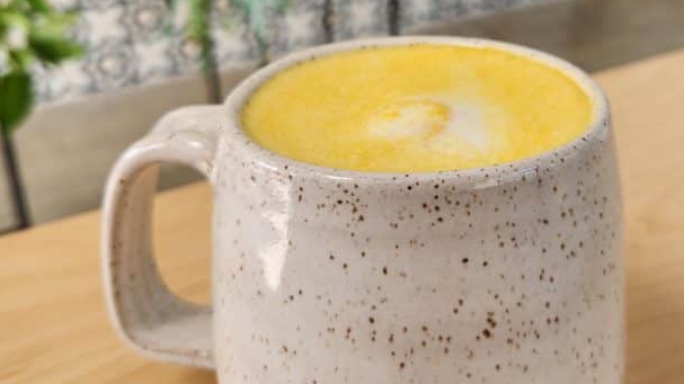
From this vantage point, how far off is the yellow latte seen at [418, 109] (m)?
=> 0.269 meters
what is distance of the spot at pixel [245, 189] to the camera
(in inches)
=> 10.1 inches
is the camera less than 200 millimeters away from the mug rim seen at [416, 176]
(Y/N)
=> N
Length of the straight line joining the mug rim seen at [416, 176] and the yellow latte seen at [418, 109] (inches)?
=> 1.0 inches
